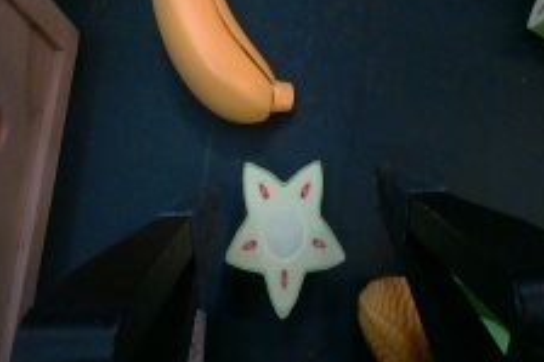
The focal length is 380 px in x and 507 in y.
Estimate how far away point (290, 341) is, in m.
0.174
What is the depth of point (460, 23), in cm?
21.3
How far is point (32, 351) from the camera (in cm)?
7.0
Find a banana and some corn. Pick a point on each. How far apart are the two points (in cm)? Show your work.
Banana: pixel (200, 30), depth ≈ 16.8 cm
Corn: pixel (389, 319), depth ≈ 15.2 cm
Difference in the image plane ≈ 12.0 cm
Depth difference = 16.8 - 15.2 = 1.6 cm
Distance = √(difference in the image plane² + depth difference²) = √(12.0² + 1.6²) = 12.1 cm
